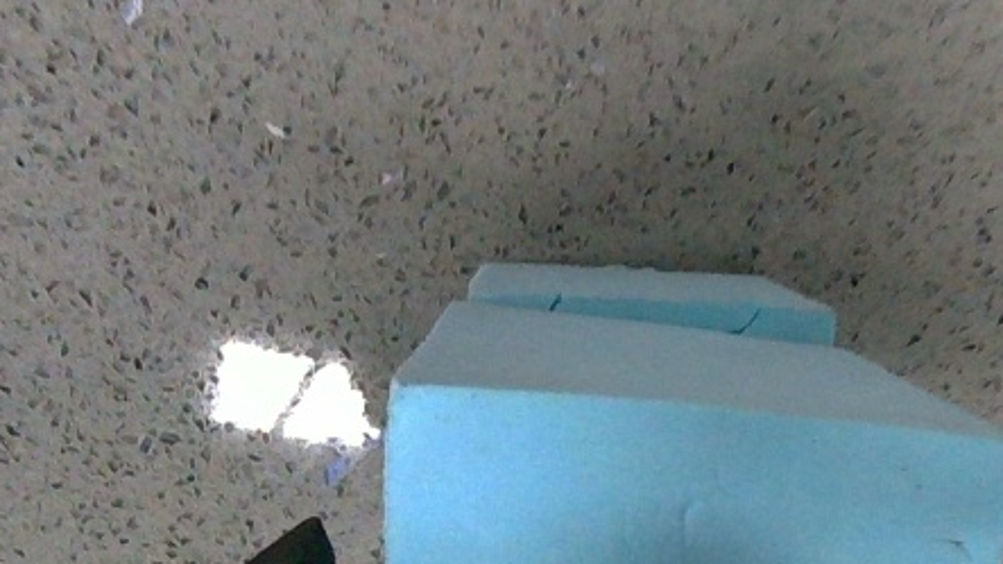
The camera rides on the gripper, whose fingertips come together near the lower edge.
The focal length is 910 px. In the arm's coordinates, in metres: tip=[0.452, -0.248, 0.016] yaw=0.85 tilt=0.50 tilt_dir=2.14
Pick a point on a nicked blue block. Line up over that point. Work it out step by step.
Nicked blue block: pixel (693, 560)
Spot straight below the gripper: (715, 557)
Error right in the image ≈ -0.006 m
Error up in the image ≈ 0.004 m
Image right, in the arm's axes = (cos(yaw), sin(yaw)) = (cos(0.85), sin(0.85)) = (0.660, 0.751)
Image up, in the arm's axes = (-sin(yaw), cos(yaw)) = (-0.751, 0.660)
Move = error right × image right + error up × image up = -0.006 × (0.660, 0.751) + 0.004 × (-0.751, 0.660) = (-0.007, -0.002) m
Target = tip + move = (0.452, -0.248) + (-0.007, -0.002) = (0.445, -0.250) m
Distance to move = √((-0.007)² + (-0.002)²) = 0.007 m
Lined up to begin with (within 0.02 m)? 0.007 < 0.02, so yes
